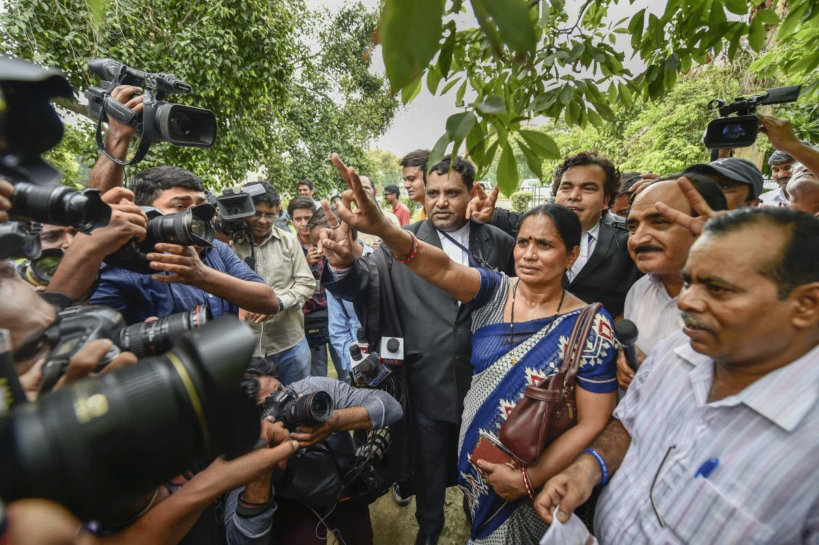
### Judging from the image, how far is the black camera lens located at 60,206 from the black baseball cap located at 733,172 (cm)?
156.6 cm

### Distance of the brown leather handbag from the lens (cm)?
96.8 cm

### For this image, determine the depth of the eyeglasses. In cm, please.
85.4 cm

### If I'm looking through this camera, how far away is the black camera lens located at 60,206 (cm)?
70.8 cm

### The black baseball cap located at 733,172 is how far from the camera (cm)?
125.6 cm

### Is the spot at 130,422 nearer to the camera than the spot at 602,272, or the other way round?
the spot at 130,422

